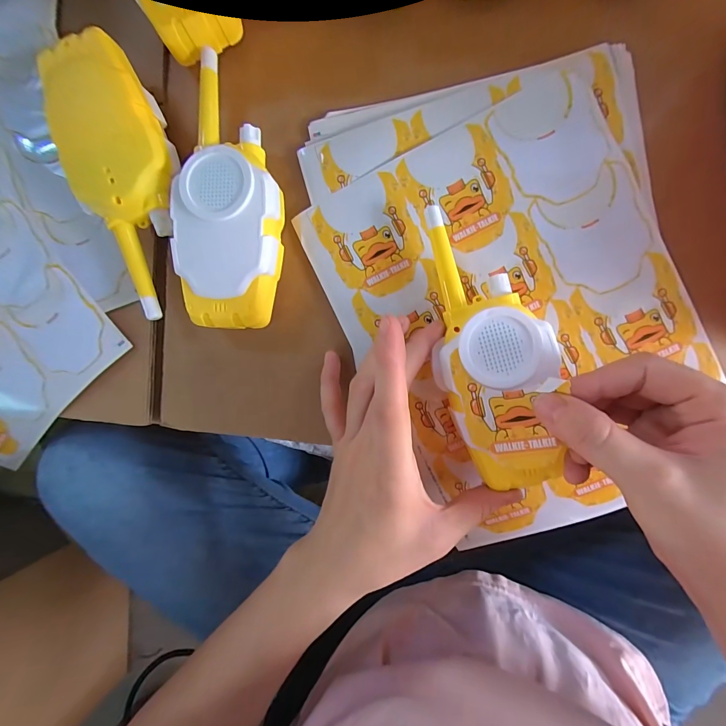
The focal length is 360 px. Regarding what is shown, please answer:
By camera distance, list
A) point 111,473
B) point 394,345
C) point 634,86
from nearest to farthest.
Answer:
point 394,345 → point 634,86 → point 111,473

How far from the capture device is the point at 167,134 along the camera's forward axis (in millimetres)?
247

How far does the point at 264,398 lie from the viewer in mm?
250

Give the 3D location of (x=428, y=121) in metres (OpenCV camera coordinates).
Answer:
(0.041, -0.151, 0.226)

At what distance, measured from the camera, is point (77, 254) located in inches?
10.06

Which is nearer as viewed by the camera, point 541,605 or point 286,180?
point 286,180

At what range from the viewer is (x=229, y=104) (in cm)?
24.1

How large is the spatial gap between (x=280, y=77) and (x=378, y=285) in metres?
0.159

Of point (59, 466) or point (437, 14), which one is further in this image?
point (59, 466)

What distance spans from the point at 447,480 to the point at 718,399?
144mm

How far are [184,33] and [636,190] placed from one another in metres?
0.290

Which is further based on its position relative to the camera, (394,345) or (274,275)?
(274,275)

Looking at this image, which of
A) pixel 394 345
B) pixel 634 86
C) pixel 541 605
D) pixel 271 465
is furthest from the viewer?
pixel 271 465

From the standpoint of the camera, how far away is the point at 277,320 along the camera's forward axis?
245 mm

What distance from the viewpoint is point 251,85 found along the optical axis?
243mm

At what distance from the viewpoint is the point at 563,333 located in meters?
0.227

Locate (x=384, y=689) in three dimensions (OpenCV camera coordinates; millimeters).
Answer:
(14, 217, 239)

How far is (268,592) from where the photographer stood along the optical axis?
228 millimetres

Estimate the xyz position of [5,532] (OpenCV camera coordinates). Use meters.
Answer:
(-0.736, 0.350, 0.740)

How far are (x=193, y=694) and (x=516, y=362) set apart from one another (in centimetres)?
27.5

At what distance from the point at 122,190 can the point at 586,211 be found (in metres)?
0.284

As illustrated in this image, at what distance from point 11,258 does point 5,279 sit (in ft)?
0.052

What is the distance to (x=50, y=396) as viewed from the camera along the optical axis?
0.270 meters
